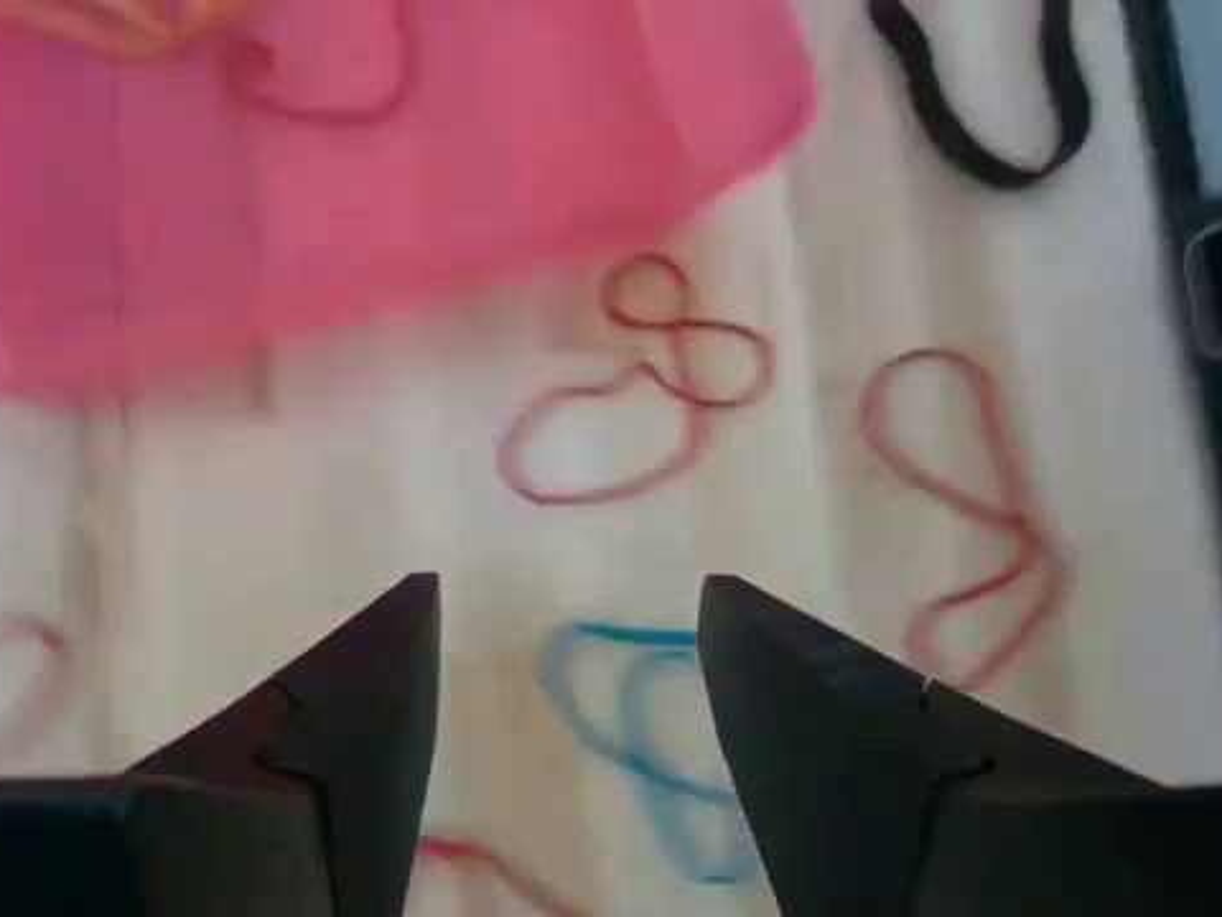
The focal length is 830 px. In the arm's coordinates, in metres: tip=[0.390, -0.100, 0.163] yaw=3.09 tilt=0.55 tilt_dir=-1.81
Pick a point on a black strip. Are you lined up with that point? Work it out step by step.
Black strip: at (1009, 177)
Spot straight below the gripper: (478, 619)
Offset right in the image ≈ 0.187 m
Offset up in the image ≈ 0.152 m
Image right, in the arm's axes = (cos(yaw), sin(yaw)) = (cos(3.09), sin(3.09)) = (-0.999, 0.052)
Image up, in the arm's axes = (-sin(yaw), cos(yaw)) = (-0.052, -0.999)
Move = offset right * image right + offset up * image up = 0.187 * (-0.999, 0.052) + 0.152 * (-0.052, -0.999) = (-0.195, -0.142) m
Target = tip + move = (0.390, -0.100) + (-0.195, -0.142) = (0.195, -0.242) m
Distance to move = sqrt((-0.195)^2 + (-0.142)^2) = 0.241 m
Lined up (within 0.02 m)? 0.241 >= 0.02, so no
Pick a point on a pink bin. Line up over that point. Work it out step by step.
Pink bin: at (80, 217)
Spot straight below the gripper: (478, 619)
Offset right in the image ≈ -0.128 m
Offset up in the image ≈ 0.125 m
Image right, in the arm's axes = (cos(yaw), sin(yaw)) = (cos(3.09), sin(3.09)) = (-0.999, 0.052)
Image up, in the arm's axes = (-sin(yaw), cos(yaw)) = (-0.052, -0.999)
Move = offset right * image right + offset up * image up = -0.128 * (-0.999, 0.052) + 0.125 * (-0.052, -0.999) = (0.121, -0.132) m
Target = tip + move = (0.390, -0.100) + (0.121, -0.132) = (0.511, -0.232) m
Distance to move = sqrt(0.121^2 + (-0.132)^2) = 0.179 m
Lined up before the move (within 0.02 m)? 0.179 >= 0.02, so no
